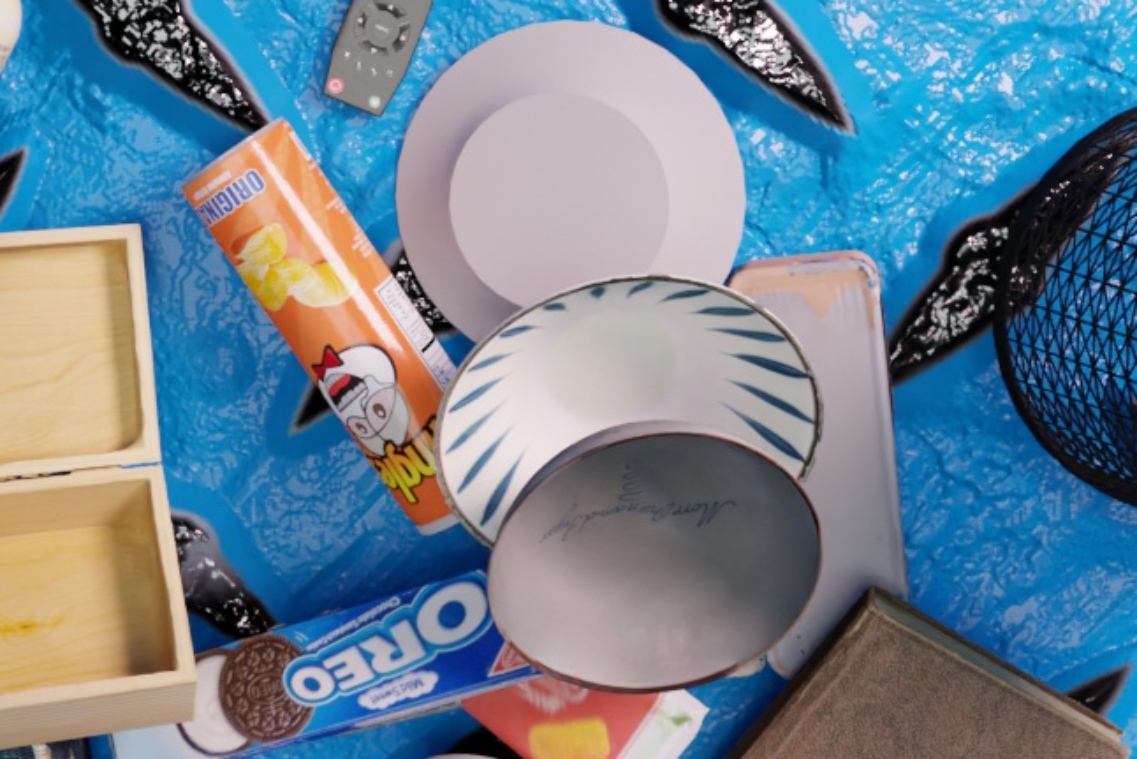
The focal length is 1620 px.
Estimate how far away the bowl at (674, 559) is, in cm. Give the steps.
Edges: (489, 559), (821, 559)
Real span across the view ≈ 14.9 cm
Span in the image = 821 - 489 = 332 px
Distance = focal length * real span / span in the image = 1620 * 14.9 / 332 = 72.7 cm
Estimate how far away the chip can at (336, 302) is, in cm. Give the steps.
Edges: (210, 162), (457, 522)
Real span across the view ≈ 21.6 cm
Span in the image = sqrt((457 - 210)^2 + (522 - 162)^2) = 437 px
Distance = focal length * real span / span in the image = 1620 * 21.6 / 437 = 80.1 cm
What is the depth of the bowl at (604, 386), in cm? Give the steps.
Edges: (434, 440), (808, 361)
Real span across the view ≈ 18.0 cm
Span in the image = sqrt((808 - 434)^2 + (440 - 361)^2) = 382 px
Distance = focal length * real span / span in the image = 1620 * 18.0 / 382 = 76.3 cm
